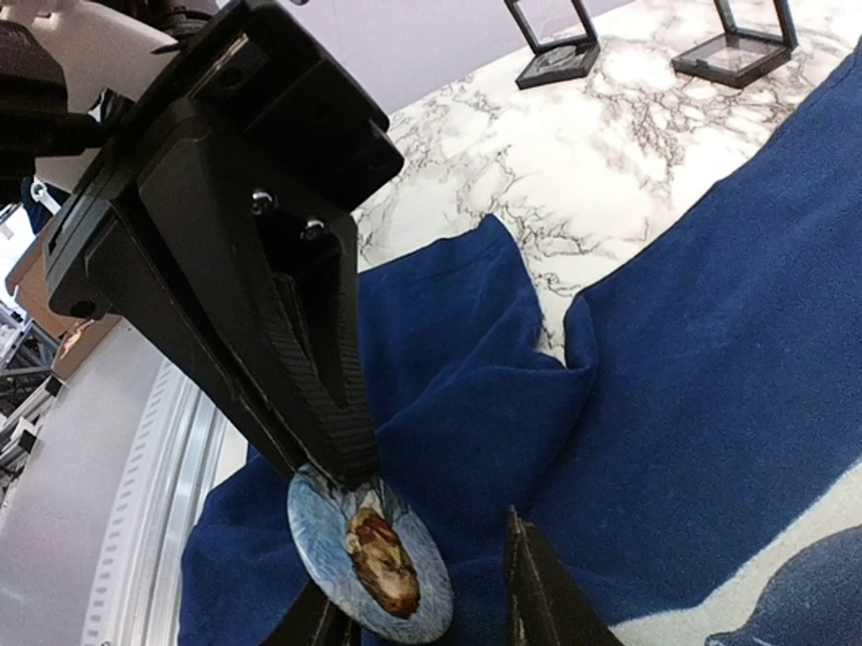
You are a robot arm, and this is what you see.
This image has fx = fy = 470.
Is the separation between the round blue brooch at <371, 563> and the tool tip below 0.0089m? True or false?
false
